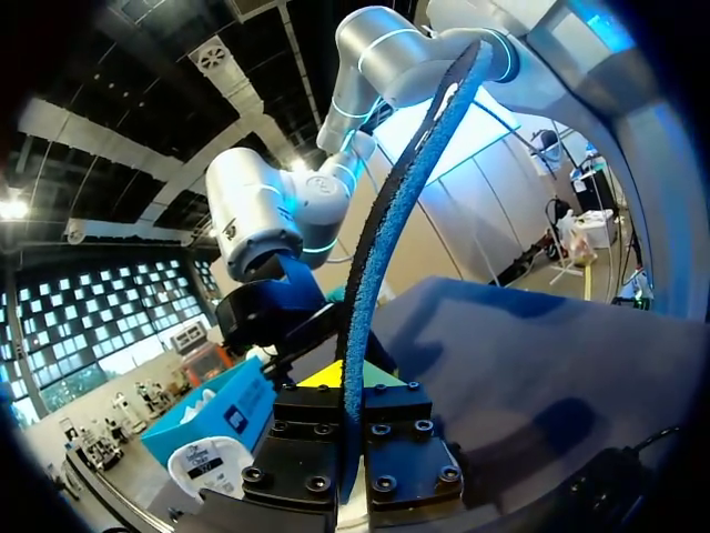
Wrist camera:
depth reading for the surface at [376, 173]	2.0 meters
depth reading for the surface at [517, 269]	2.0 meters
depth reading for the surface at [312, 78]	3.6 meters
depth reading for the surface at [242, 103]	3.4 meters
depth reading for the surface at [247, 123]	3.9 meters
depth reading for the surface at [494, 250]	2.1 meters
